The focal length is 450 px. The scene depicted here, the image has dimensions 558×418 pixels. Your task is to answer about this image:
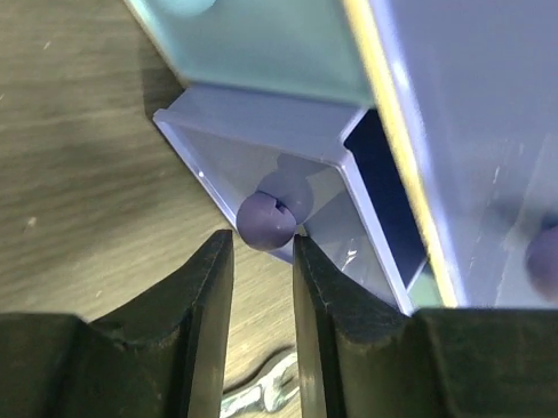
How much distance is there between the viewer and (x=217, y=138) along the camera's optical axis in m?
0.128

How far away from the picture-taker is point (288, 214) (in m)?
0.137

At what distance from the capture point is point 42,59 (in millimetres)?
118

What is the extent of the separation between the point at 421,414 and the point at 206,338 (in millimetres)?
55

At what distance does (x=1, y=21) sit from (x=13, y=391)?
11.0 centimetres

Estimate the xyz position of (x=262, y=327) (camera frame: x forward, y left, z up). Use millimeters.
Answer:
(222, 8, -58)

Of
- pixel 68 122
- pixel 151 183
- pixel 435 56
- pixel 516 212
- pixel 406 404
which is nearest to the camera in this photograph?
pixel 406 404

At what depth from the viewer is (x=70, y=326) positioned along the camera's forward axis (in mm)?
35

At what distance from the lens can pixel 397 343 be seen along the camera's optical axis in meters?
0.043

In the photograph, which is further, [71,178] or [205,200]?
[205,200]

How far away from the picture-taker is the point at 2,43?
0.110 metres

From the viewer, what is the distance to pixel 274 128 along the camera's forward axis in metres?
0.115

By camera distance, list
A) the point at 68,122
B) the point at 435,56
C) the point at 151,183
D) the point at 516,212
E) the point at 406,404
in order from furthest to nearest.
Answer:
the point at 151,183 → the point at 68,122 → the point at 516,212 → the point at 435,56 → the point at 406,404

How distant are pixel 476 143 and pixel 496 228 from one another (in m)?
0.030

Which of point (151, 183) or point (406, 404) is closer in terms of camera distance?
point (406, 404)

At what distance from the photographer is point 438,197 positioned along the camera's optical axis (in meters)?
0.118

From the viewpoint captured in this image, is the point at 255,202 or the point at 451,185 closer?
the point at 451,185

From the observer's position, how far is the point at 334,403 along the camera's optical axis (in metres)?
0.067

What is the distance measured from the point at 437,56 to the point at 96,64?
0.096 m

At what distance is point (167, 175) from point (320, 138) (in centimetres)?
7.2

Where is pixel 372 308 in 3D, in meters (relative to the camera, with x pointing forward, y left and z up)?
(0.085, -0.017, -0.019)

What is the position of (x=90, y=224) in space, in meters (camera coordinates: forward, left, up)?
(0.141, 0.060, -0.005)
